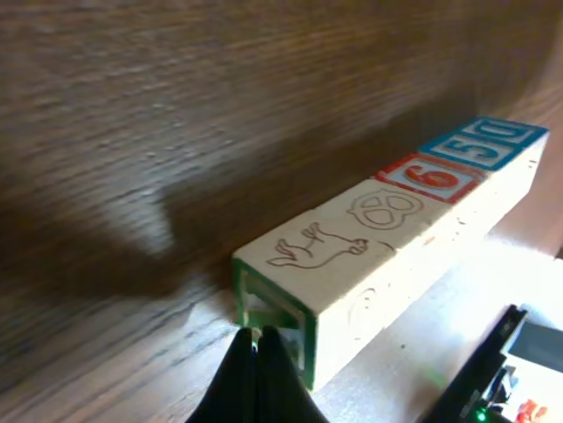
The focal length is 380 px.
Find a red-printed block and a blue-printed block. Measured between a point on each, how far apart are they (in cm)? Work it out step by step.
Red-printed block: pixel (427, 175), depth ~ 13.4 cm
Blue-printed block: pixel (485, 145), depth ~ 15.4 cm
Offset across the image ~ 3.5 cm
Depth offset = 15.4 - 13.4 = 2.0 cm
Distance = sqrt(offset across the image**2 + depth offset**2) = sqrt(3.5**2 + 2.0**2) = 4.0 cm
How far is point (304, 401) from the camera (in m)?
0.06
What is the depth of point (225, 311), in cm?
10.8
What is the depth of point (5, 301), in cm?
6.6
